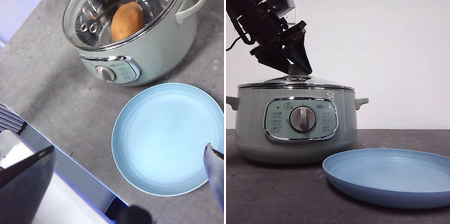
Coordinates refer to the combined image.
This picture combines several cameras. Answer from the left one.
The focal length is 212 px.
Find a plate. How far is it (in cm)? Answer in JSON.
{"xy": [170, 116], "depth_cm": 39.2}
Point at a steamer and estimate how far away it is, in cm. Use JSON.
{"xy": [155, 59], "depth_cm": 36.9}
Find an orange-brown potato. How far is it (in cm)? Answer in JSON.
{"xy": [127, 19], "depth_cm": 40.4}
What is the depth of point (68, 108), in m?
0.51
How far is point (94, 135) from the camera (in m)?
0.45
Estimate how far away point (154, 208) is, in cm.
34.2
